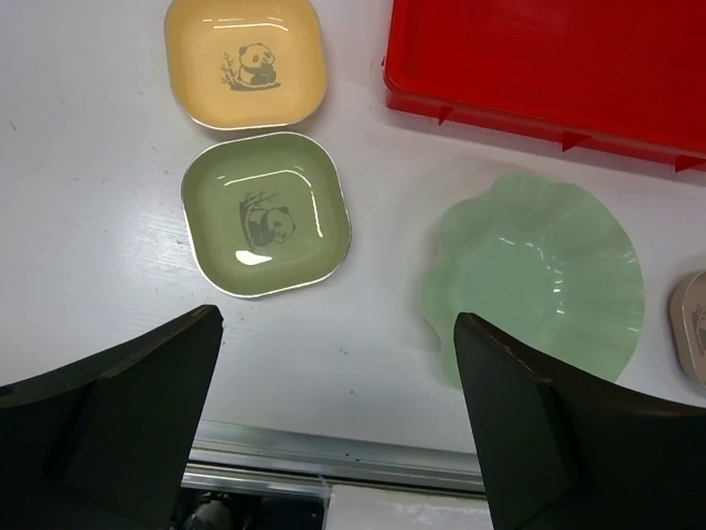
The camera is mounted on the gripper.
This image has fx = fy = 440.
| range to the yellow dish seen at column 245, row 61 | 16.9 in |
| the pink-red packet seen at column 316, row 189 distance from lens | not found |
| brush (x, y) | not in this picture |
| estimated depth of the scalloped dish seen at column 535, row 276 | 18.2 in |
